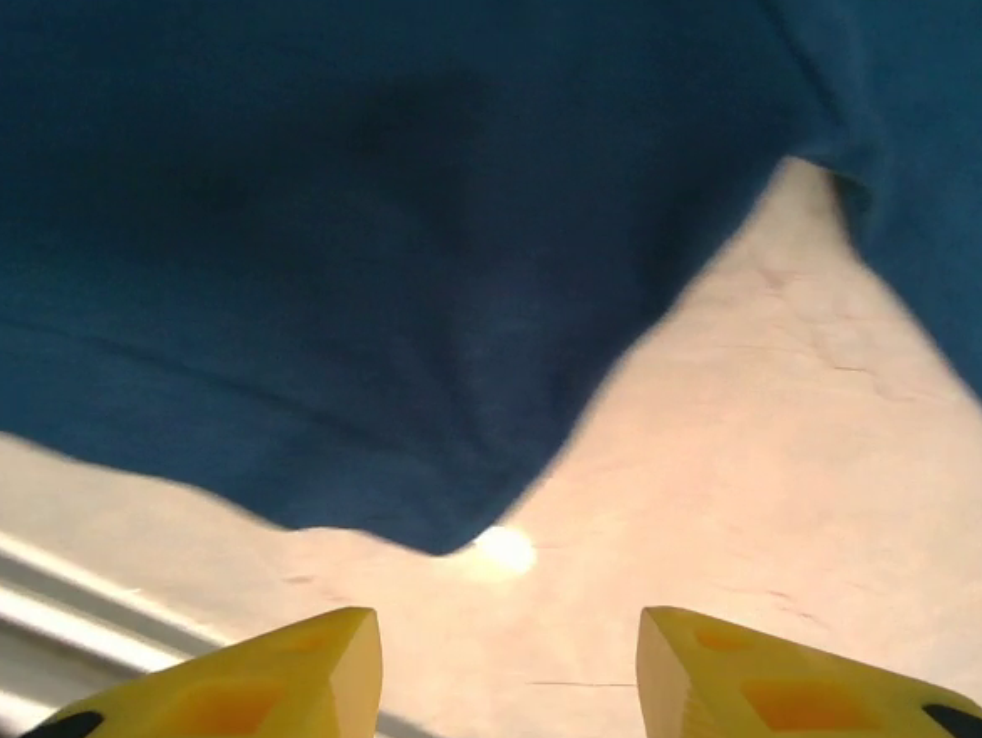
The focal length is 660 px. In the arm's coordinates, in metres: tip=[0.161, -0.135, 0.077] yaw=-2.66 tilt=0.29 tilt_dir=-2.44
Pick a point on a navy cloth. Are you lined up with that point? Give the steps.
Navy cloth: pixel (324, 249)
Where the gripper would land: (428, 452)
Offset right in the image ≈ -0.018 m
Offset up in the image ≈ 0.045 m
Image right, in the arm's axes = (cos(yaw), sin(yaw)) = (cos(-2.66), sin(-2.66)) = (-0.886, -0.463)
Image up, in the arm's axes = (-sin(yaw), cos(yaw)) = (0.463, -0.886)
Move = offset right × image right + offset up × image up = -0.018 × (-0.886, -0.463) + 0.045 × (0.463, -0.886) = (0.037, -0.032) m
New position = tip + move = (0.161, -0.135) + (0.037, -0.032) = (0.198, -0.167) m
Length of the move = √(0.037² + (-0.032)²) = 0.049 m
Lined up (within 0.02 m)? 0.049 ≥ 0.02, so no
